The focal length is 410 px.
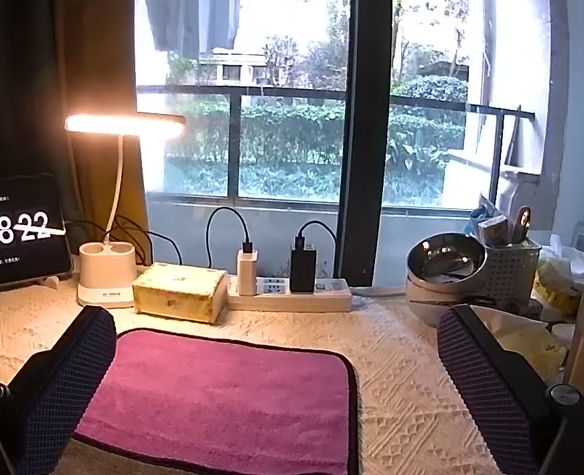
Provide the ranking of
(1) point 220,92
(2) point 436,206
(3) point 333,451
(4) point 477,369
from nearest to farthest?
(4) point 477,369 → (3) point 333,451 → (1) point 220,92 → (2) point 436,206

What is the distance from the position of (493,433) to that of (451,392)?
38.9 cm

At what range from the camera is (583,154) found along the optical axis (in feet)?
6.24

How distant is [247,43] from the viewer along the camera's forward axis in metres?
0.76

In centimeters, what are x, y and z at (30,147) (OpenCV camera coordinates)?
(-45.6, -14.5, 60.5)

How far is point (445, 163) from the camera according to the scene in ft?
7.35

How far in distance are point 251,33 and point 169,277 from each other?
19.78 inches

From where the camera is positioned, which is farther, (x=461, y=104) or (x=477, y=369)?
(x=461, y=104)

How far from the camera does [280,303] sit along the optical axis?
612 millimetres

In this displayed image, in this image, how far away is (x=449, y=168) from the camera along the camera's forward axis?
2245 mm

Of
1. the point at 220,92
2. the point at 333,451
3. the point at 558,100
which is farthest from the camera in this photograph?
the point at 558,100

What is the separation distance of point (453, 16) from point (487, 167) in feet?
2.89

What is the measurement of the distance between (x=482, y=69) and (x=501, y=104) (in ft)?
0.74

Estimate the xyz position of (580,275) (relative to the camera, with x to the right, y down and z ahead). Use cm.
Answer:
(44.1, 7.0, 52.0)

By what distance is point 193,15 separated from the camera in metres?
0.73

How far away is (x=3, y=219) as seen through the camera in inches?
21.78

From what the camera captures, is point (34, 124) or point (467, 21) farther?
point (467, 21)

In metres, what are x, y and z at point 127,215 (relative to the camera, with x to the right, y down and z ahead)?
(-0.280, -0.034, 0.668)

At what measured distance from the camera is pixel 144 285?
0.55 metres

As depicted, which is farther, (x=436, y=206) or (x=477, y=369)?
(x=436, y=206)

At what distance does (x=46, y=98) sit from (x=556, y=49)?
2.35 meters

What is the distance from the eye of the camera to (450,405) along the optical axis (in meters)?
0.40

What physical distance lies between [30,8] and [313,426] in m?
0.70
